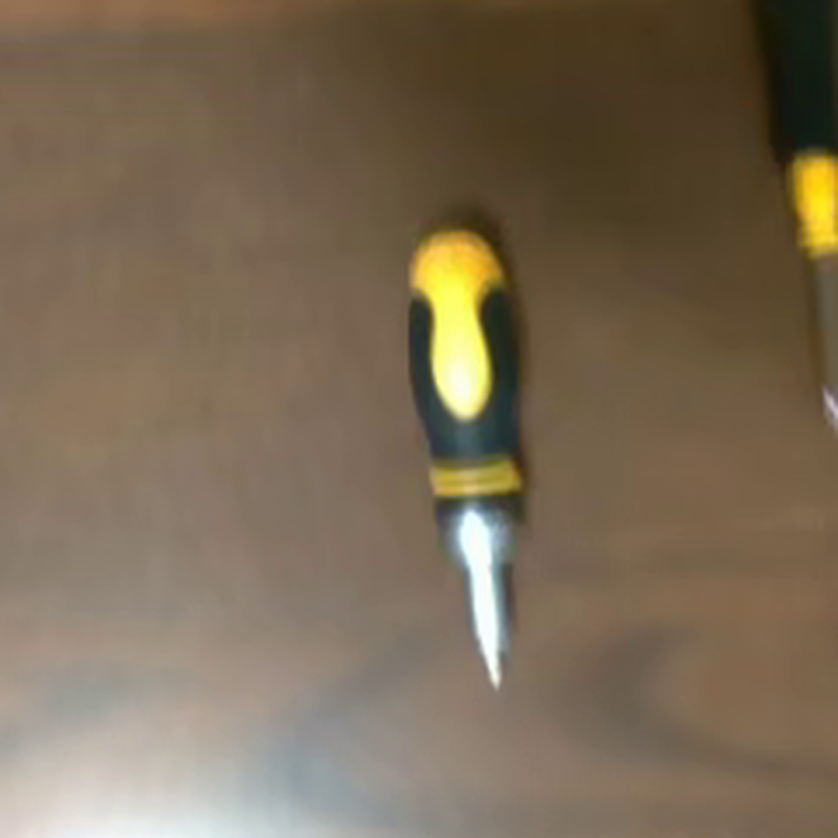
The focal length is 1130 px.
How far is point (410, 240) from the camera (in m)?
0.32
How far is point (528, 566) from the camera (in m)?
0.32
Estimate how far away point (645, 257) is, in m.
0.32
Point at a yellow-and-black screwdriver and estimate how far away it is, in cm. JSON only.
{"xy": [465, 361], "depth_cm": 29.1}
